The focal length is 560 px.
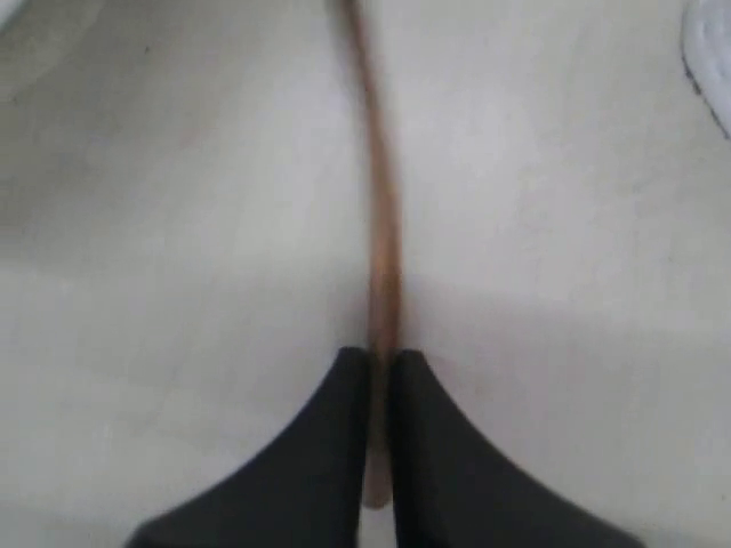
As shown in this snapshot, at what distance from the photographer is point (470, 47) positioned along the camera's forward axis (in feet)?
0.37

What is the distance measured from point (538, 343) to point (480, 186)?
0.112 feet

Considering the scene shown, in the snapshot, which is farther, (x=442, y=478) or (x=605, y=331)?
(x=605, y=331)

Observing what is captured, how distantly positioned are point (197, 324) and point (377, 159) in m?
0.05

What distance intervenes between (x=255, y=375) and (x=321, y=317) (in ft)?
0.06

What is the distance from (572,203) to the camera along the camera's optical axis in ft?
0.37

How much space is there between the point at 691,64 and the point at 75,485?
15.4cm

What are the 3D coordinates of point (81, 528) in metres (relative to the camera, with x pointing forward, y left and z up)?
(0.123, 0.061, -0.060)

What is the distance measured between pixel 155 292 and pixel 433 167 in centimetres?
6.3

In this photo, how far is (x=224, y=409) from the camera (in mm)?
119

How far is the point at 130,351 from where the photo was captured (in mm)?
120

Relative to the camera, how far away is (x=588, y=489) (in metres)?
0.12

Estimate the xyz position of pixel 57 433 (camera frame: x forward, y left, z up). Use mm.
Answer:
(121, 66, -39)

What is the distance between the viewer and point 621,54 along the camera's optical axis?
0.367 ft

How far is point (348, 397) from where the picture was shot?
0.09 metres

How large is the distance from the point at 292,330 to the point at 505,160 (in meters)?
0.06

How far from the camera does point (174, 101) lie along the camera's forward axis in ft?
0.38

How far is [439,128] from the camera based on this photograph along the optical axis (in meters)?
0.11

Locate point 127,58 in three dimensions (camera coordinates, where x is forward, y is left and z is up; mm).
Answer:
(116, 48, 39)

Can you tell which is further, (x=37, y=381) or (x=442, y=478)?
(x=37, y=381)
